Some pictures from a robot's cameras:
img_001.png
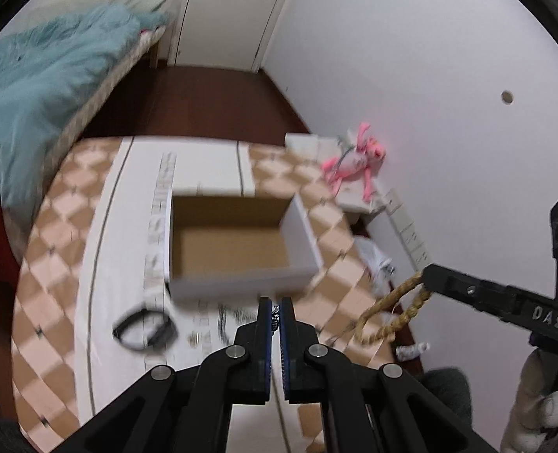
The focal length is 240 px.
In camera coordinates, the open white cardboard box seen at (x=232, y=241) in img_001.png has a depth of 0.349 meters.
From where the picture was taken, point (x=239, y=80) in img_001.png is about 1.900 meters away.
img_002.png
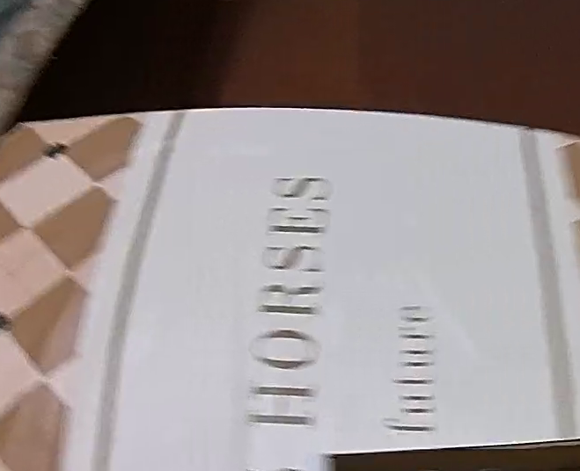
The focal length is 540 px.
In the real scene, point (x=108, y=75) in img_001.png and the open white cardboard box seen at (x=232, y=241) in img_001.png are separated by 0.816 meters, point to point.
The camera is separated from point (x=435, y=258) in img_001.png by 0.721 meters.
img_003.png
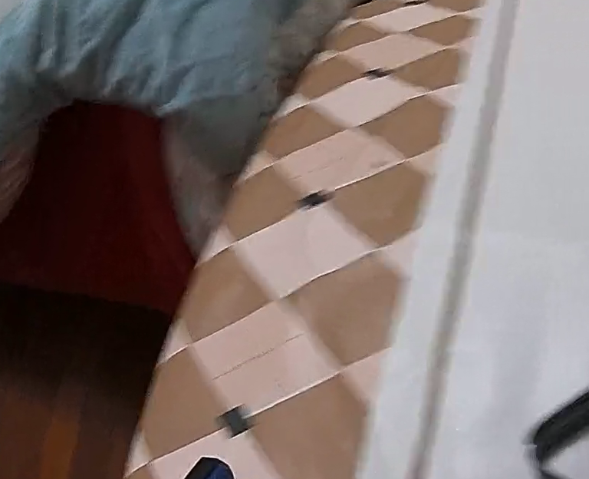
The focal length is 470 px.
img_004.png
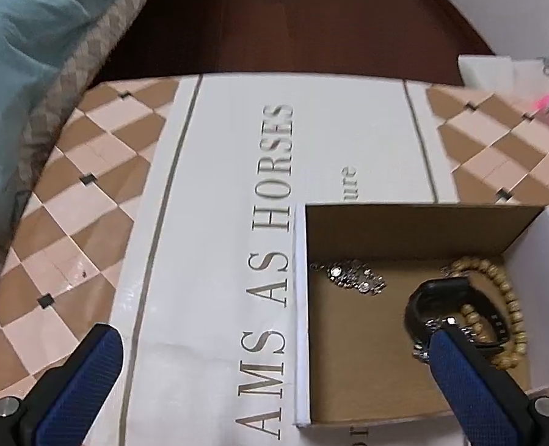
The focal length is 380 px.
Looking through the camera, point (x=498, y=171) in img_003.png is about 0.218 meters away.
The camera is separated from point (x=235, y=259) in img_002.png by 0.287 meters.
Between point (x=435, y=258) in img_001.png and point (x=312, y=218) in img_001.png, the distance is 0.589 meters.
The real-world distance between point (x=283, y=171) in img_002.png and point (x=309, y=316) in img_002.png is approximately 0.094 meters.
